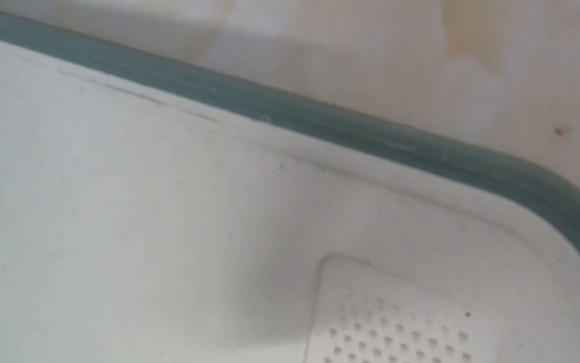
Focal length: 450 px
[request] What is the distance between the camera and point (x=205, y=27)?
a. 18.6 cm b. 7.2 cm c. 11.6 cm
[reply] c. 11.6 cm
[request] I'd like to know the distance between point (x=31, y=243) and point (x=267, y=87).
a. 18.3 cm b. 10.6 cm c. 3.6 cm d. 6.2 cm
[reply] b. 10.6 cm
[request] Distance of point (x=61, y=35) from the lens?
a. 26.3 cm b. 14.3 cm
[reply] b. 14.3 cm
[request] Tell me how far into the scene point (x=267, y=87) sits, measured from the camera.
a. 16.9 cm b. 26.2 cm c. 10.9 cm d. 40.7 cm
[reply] c. 10.9 cm
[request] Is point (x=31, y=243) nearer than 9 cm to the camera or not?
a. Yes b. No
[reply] b. No
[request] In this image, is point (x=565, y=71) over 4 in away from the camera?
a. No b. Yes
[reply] a. No
